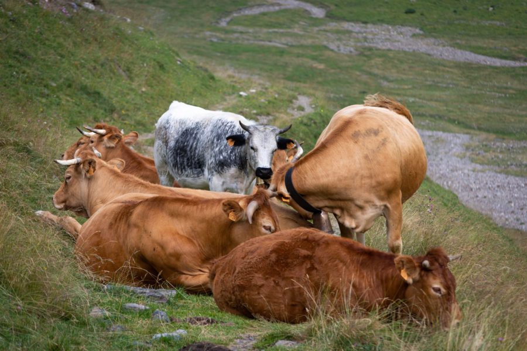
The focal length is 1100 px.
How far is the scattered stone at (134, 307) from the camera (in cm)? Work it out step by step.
Edges: (123, 305), (148, 308)
Actual span ≈ 24.8 cm
Apparent span = √((148 − 123)² + (308 − 305)²) = 25 px
Depth = focal length × actual span ÷ apparent span = 1100 × 24.8 ÷ 25 = 1091.2 cm
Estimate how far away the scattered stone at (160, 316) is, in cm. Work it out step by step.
Edges: (152, 314), (170, 319)
Actual span ≈ 17.2 cm
Apparent span = √((170 − 152)² + (319 − 314)²) = 19 px
Depth = focal length × actual span ÷ apparent span = 1100 × 17.2 ÷ 19 = 995.8 cm
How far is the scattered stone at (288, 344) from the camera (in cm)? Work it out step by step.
Edges: (275, 343), (298, 345)
Actual span ≈ 19.6 cm
Apparent span = √((298 − 275)² + (345 − 343)²) = 23 px
Depth = focal length × actual span ÷ apparent span = 1100 × 19.6 ÷ 23 = 937.4 cm
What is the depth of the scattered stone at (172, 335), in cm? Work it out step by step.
Edges: (152, 339), (187, 332)
Actual span ≈ 30.2 cm
Apparent span = √((187 − 152)² + (339 − 332)²) = 36 px
Depth = focal length × actual span ÷ apparent span = 1100 × 30.2 ÷ 36 = 922.8 cm
